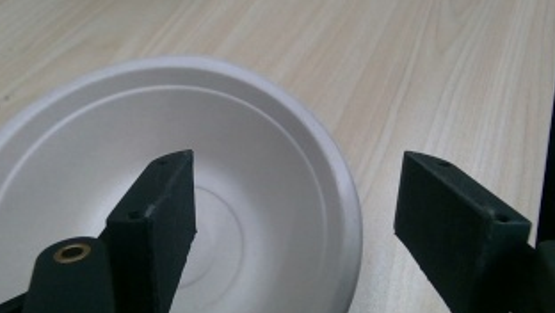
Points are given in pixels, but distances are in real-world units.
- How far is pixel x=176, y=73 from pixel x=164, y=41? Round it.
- 8 centimeters
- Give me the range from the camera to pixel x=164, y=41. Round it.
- 22 centimeters
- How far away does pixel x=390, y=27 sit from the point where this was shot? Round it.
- 25 centimeters
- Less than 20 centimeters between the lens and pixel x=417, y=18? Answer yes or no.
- no
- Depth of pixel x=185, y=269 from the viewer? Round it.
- 16 centimeters
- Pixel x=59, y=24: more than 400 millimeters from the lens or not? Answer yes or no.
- no
